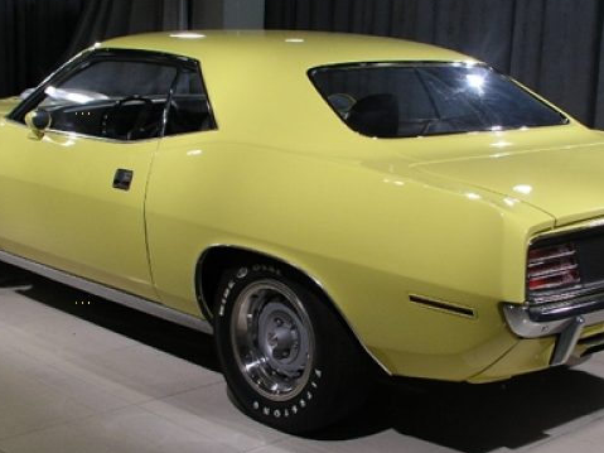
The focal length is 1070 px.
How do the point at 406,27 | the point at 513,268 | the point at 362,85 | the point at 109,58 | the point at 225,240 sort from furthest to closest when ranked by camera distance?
the point at 406,27 > the point at 362,85 > the point at 109,58 > the point at 225,240 > the point at 513,268

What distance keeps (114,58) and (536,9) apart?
567 cm

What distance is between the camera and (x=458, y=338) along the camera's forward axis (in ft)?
9.96

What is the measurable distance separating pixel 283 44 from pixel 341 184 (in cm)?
102

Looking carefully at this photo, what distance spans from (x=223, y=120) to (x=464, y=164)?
911mm

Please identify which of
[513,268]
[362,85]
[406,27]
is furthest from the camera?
[406,27]

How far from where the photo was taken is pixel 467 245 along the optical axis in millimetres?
2964

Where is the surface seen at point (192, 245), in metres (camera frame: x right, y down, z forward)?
(-0.38, 0.07, 3.70)

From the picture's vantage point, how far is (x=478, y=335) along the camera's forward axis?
2.99 meters

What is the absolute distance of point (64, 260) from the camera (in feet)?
14.4

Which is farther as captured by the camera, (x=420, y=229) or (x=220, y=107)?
(x=220, y=107)

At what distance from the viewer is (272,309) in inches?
143

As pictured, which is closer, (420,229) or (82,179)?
(420,229)

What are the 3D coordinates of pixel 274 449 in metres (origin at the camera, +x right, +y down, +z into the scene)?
(-0.09, 0.73, 3.49)

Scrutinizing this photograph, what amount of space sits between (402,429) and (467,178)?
3.19 feet

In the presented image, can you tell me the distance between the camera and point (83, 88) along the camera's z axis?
10.8 meters

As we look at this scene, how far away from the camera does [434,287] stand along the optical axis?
3.02 metres

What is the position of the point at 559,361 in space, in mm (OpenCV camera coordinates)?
(751, 394, 3109)

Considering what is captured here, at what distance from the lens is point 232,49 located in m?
4.10

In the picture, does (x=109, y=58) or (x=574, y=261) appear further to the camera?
(x=109, y=58)

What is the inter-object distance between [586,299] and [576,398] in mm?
1091

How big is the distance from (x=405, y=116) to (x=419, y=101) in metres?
0.17

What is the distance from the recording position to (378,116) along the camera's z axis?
3792mm
